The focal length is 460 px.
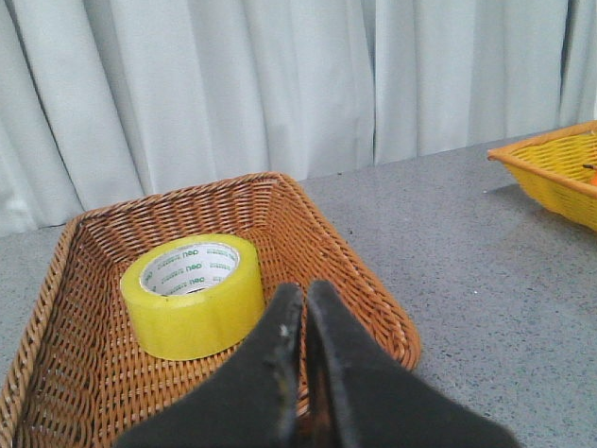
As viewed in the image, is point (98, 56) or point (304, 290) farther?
point (98, 56)

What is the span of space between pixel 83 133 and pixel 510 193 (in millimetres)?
535

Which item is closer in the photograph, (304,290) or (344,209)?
(304,290)

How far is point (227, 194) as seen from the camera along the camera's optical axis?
0.521 meters

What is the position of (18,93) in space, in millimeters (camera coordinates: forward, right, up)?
(535, -321, 150)

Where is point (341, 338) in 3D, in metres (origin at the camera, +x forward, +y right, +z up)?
(0.084, 0.008, -0.020)

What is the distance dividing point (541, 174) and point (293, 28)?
1.130 ft

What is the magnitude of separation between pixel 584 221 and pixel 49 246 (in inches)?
23.41

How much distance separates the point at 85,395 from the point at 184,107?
381 mm

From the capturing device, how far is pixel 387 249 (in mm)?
496

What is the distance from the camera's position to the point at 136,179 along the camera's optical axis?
0.629 m

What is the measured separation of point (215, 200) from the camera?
0.520 m

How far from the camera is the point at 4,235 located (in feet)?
1.999

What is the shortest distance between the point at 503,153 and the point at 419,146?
0.208 m

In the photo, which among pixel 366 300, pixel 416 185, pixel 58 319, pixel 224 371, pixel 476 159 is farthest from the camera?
pixel 476 159

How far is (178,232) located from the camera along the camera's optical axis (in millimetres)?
514

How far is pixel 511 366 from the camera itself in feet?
1.108

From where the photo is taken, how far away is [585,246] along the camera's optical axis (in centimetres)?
46.4

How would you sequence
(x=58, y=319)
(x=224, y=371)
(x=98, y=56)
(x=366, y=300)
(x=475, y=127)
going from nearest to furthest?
1. (x=224, y=371)
2. (x=366, y=300)
3. (x=58, y=319)
4. (x=98, y=56)
5. (x=475, y=127)

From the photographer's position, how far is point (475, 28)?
66.1 cm

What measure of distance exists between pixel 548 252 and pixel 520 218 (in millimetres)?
74

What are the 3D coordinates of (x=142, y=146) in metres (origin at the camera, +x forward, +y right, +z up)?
(0.618, -0.208, 0.104)

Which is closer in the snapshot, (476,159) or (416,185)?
(416,185)
